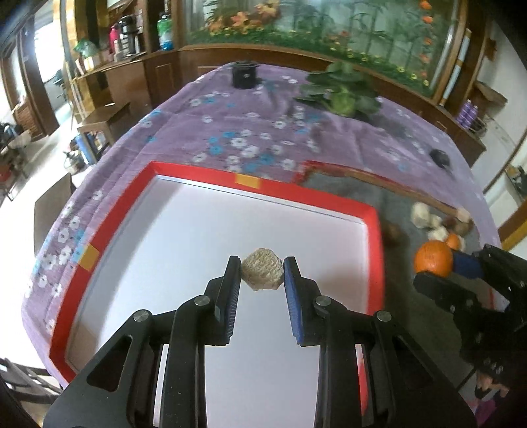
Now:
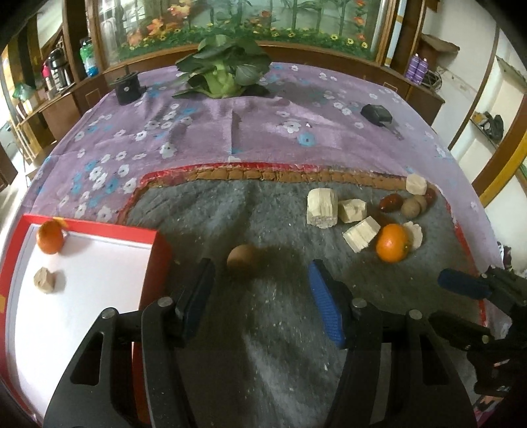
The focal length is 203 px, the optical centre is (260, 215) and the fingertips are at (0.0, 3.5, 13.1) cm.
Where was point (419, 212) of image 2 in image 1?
[463, 232]
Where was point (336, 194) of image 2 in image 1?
[428, 209]
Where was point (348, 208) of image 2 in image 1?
[433, 218]
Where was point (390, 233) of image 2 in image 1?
[451, 238]
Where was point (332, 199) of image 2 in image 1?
[428, 211]
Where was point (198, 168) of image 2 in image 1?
[348, 168]
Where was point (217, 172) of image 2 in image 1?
[362, 175]
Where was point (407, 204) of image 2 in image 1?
[458, 226]
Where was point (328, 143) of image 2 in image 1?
[414, 174]
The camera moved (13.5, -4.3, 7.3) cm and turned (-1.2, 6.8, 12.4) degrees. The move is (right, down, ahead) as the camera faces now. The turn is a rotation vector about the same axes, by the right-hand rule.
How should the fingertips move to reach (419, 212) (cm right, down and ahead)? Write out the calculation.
In image 1: (463, 232)
Lens distortion: too large to triangulate
Estimated depth ~ 16.8 cm
Right of the camera ~ 16.8 cm
Down from the camera ~ -0.3 cm
From the fingertips = (right, down, depth) - fingertips = (16.8, -0.3, 16.8) - (0.0, 3.5, 13.1) = (16.8, -3.8, 3.7) cm
Between the fingers? no
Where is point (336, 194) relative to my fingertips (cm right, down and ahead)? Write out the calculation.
In image 1: (428, 209)
Lens distortion: too large to triangulate
Estimated depth ~ 16.0 cm
Right of the camera ~ 6.2 cm
Down from the camera ~ -1.7 cm
From the fingertips = (right, down, depth) - fingertips = (6.2, -1.7, 16.0) - (0.0, 3.5, 13.1) = (6.2, -5.2, 2.9) cm
Between the fingers? no
